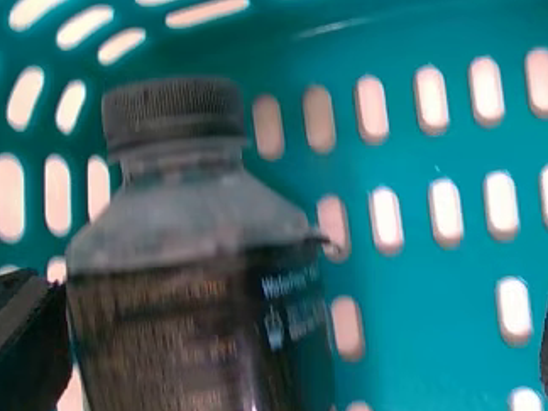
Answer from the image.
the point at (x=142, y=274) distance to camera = 170 mm.
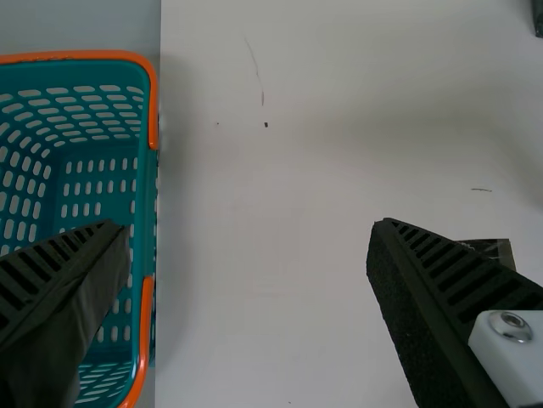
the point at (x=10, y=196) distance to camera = 443 mm.
